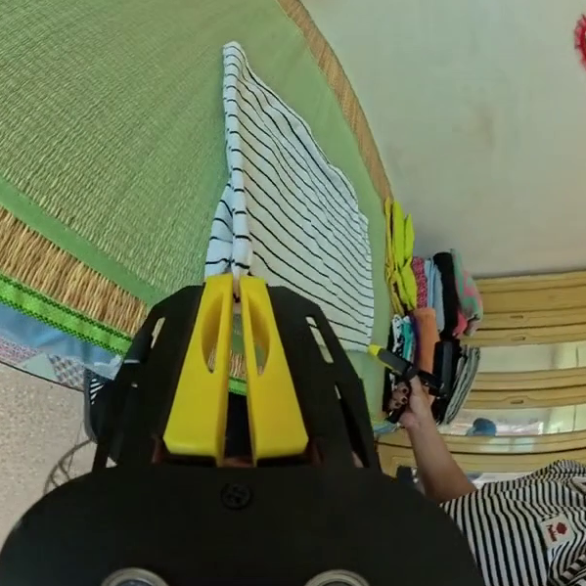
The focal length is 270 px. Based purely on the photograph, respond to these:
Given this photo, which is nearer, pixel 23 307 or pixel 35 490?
pixel 23 307

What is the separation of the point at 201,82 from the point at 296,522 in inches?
13.56

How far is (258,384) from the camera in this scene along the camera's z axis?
76 millimetres

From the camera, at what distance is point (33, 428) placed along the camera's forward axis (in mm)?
400

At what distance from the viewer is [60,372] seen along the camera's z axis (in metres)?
0.479

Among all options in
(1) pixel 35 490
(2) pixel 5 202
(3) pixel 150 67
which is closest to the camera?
(2) pixel 5 202

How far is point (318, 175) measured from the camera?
0.447 metres

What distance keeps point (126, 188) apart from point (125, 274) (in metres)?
0.063

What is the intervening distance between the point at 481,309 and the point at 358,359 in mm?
964

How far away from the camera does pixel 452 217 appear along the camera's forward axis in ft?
4.157

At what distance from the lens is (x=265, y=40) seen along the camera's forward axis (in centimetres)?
35.6

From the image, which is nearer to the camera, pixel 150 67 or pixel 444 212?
pixel 150 67

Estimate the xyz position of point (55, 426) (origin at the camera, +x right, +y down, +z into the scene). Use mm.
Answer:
(-554, 335, 450)

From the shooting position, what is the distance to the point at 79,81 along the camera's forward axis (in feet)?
0.394

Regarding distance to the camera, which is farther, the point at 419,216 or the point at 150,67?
the point at 419,216

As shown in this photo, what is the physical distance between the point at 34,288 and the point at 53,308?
1.7 cm

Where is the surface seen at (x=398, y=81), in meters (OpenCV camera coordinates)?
(0.393, -0.693, 0.744)

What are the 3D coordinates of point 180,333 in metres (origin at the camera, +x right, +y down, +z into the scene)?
(-0.037, 0.014, 0.085)

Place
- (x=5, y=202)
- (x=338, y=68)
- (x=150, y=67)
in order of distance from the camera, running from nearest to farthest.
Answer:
(x=5, y=202)
(x=150, y=67)
(x=338, y=68)

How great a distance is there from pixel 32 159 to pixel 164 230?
0.110 metres

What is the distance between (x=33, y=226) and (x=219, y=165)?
0.623 feet

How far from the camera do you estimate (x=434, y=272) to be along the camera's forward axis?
131.8cm

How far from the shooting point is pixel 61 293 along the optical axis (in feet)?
0.400
